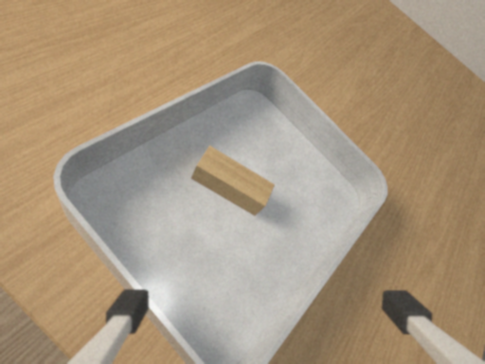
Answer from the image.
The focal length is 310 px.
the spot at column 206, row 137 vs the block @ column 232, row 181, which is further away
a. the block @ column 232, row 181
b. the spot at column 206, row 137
b. the spot at column 206, row 137
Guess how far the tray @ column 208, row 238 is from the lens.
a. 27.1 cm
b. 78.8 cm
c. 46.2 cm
a. 27.1 cm
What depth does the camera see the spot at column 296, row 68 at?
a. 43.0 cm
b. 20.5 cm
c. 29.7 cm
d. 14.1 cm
a. 43.0 cm
